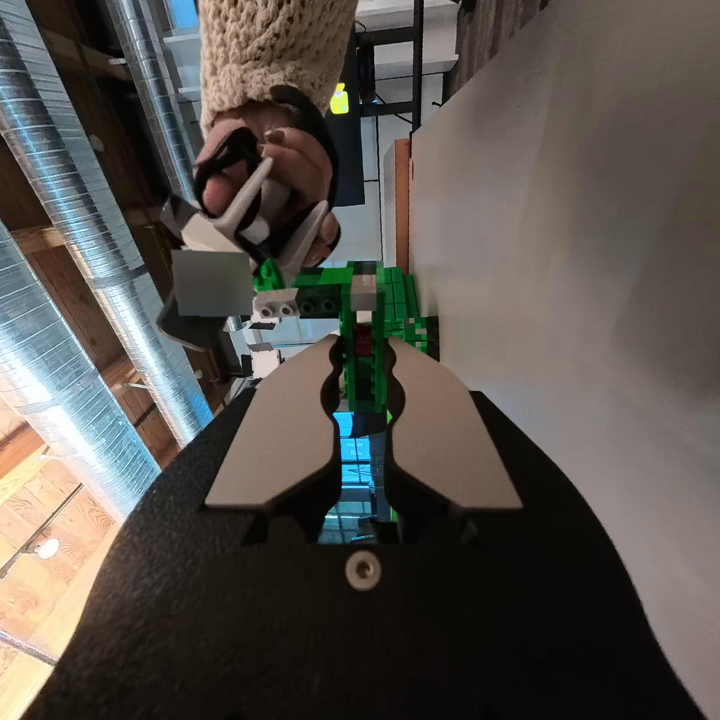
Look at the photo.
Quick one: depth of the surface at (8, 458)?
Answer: 1987 mm.
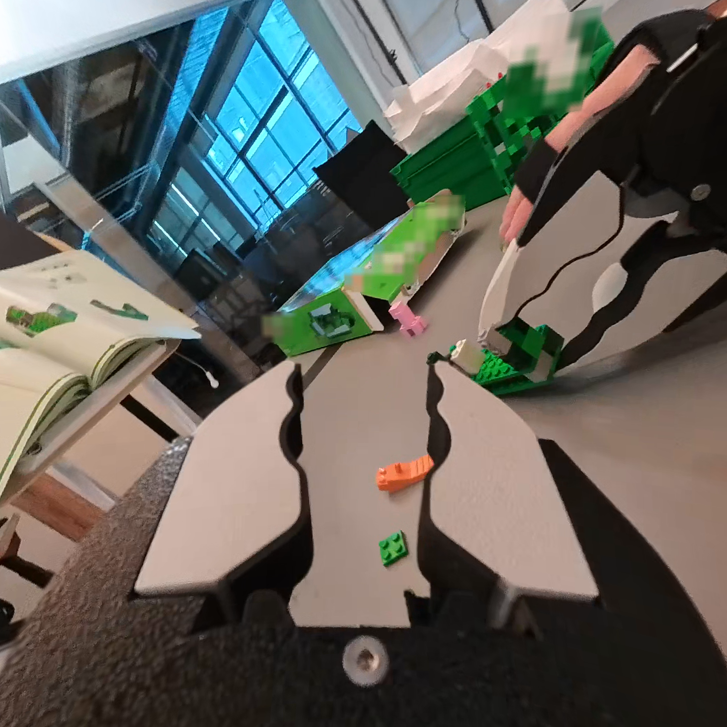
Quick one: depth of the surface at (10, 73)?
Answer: 2241 mm.
